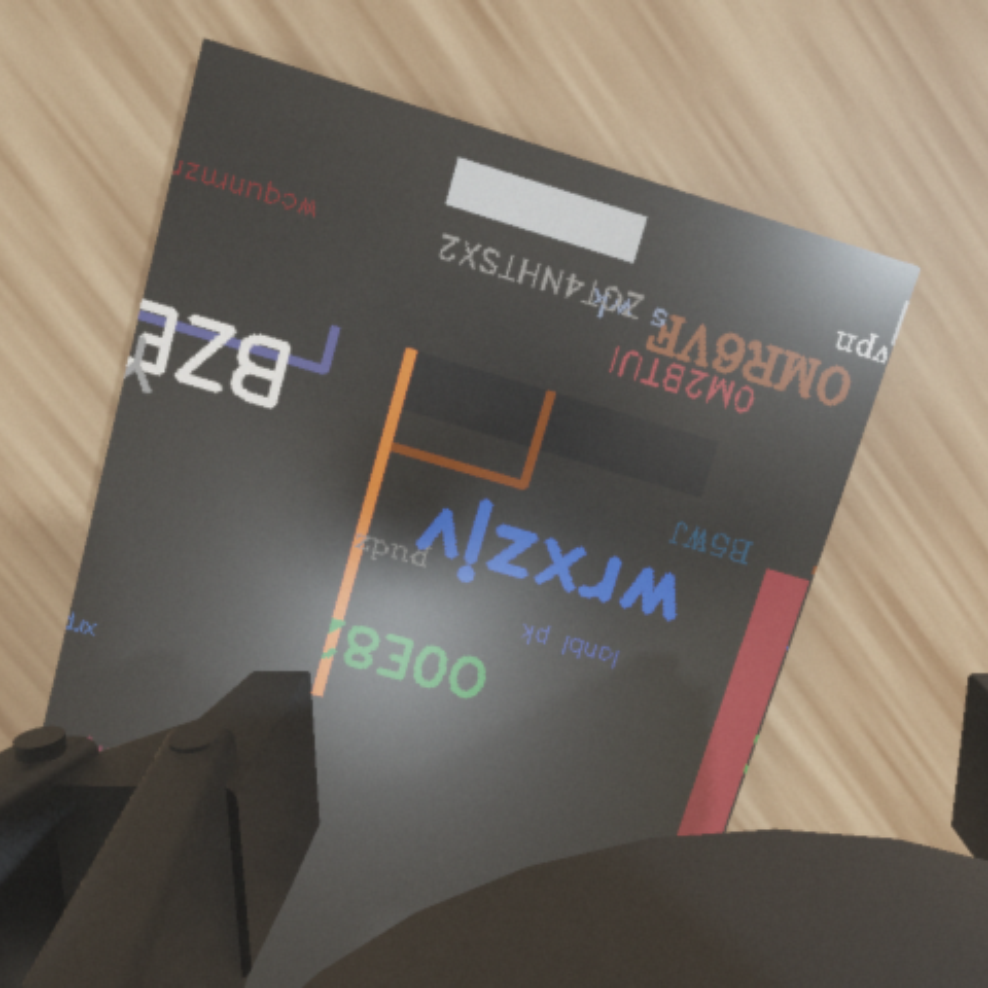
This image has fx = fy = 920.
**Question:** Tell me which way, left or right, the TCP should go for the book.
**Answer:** left

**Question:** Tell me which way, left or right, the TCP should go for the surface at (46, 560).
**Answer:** left

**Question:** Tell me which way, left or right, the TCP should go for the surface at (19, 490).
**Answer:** left

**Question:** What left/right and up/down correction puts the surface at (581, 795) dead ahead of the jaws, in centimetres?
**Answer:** left: 0.6 centimeters; down: 4.4 centimeters

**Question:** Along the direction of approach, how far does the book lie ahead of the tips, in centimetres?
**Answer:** ~6.7 centimeters

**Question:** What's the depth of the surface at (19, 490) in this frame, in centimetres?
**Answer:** ~18.5 centimeters

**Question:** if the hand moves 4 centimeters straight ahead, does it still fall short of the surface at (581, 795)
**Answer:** yes

